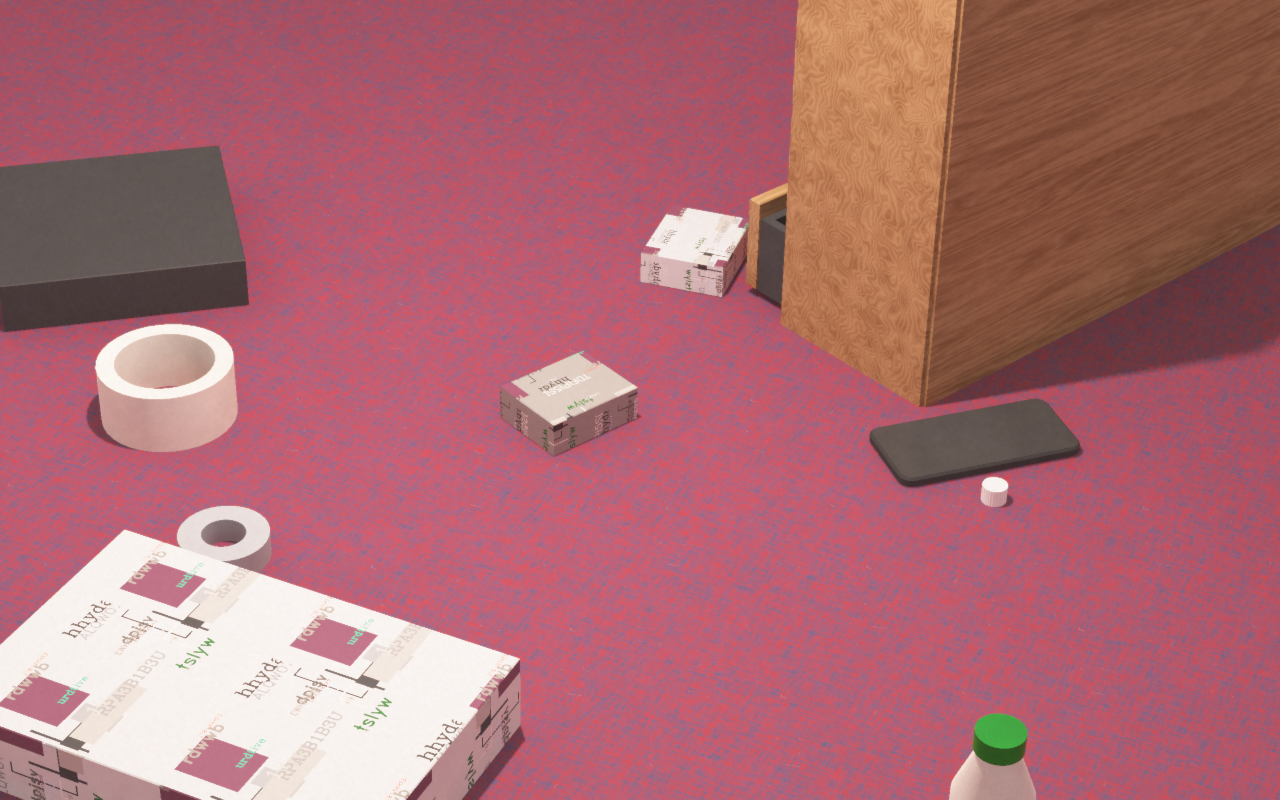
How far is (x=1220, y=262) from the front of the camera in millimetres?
2224

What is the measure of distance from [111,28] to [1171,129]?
1054 mm

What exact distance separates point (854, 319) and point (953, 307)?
9.1cm

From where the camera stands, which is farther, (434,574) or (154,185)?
(154,185)

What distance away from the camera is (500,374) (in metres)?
2.063

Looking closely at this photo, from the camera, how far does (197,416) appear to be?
1960mm

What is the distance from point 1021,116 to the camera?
1949 mm

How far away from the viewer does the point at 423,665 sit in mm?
1680

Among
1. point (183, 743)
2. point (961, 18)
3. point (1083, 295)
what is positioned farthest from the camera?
point (1083, 295)

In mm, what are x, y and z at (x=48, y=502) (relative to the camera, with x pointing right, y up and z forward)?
(-431, -75, 1913)

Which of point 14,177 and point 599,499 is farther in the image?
point 14,177

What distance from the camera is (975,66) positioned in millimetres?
1884

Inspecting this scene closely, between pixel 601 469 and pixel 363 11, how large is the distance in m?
0.808

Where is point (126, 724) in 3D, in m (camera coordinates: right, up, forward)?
(-0.318, -0.201, 1.628)

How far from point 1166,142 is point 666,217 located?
41.7cm

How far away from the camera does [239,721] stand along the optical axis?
5.354ft

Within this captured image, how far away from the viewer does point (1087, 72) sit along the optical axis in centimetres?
198.2
